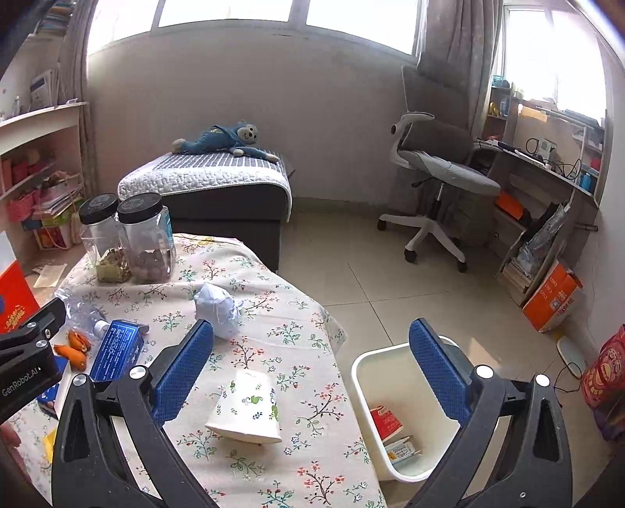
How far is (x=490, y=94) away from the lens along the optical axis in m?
1.05

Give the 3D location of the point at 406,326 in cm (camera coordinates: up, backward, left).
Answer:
(-24.5, -76.0, -32.2)

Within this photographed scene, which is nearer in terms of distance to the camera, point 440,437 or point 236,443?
point 236,443

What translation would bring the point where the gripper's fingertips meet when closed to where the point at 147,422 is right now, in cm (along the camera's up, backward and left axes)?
(-1.0, 8.7, 4.7)

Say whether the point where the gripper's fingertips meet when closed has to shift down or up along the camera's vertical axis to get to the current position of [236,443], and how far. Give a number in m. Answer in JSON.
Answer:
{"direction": "down", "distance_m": 0.183}

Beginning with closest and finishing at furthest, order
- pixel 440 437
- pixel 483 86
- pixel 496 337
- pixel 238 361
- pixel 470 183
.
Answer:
pixel 238 361 → pixel 440 437 → pixel 496 337 → pixel 470 183 → pixel 483 86

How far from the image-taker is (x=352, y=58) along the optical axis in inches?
37.78

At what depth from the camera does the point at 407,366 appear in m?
0.38

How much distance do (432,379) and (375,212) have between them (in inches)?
59.44

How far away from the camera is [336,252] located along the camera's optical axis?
109.3 centimetres

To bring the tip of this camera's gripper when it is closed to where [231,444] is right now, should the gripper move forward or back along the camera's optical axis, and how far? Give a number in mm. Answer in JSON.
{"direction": "forward", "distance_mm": 75}

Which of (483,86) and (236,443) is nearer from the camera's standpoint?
(236,443)

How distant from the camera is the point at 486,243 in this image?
4.699ft

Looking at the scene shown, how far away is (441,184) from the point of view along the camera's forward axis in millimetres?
1138

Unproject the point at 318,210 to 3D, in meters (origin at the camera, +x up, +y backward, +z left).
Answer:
(0.268, -1.436, -0.033)

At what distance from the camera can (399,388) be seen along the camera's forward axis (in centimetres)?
40.1

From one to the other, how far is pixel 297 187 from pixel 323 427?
125.1 cm

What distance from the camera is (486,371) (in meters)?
0.06

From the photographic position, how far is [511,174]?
3.659 feet

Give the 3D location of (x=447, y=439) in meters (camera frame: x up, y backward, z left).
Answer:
(-0.369, -0.319, -0.269)

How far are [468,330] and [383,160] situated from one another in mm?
1057

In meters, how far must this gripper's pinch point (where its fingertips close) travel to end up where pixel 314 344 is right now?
0.24

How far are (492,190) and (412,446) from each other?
1.13m

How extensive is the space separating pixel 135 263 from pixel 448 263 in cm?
132.3

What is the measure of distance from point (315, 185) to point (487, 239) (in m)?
1.29

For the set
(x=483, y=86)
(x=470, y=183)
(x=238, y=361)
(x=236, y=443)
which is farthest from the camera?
(x=483, y=86)
